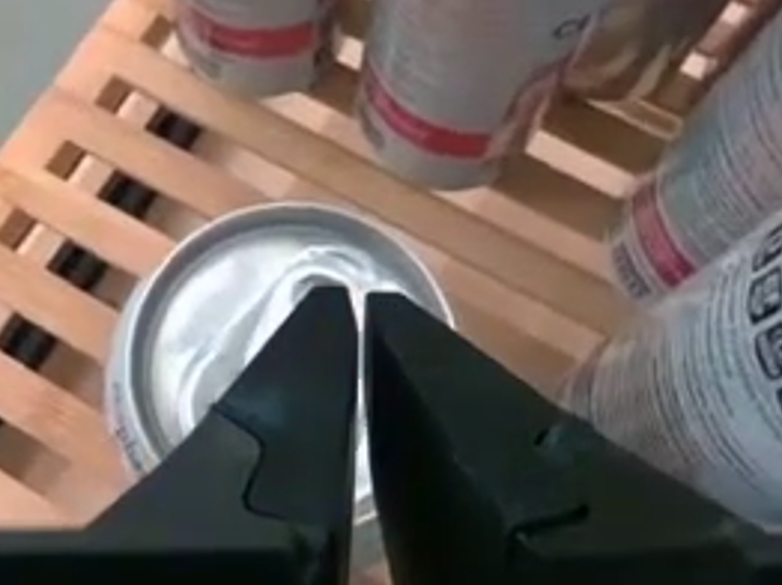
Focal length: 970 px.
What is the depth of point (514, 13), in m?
0.203
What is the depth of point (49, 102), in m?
0.312
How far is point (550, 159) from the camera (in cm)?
31.0
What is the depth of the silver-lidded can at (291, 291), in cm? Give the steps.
Physical size ≈ 5.3 cm
Endpoints: (106, 381), (396, 242)
Size in pixels = √((396 - 106)² + (381 - 242)²) = 322 px
Depth = focal length × physical size / size in pixels = 970 × 5.3 / 322 = 16.0 cm
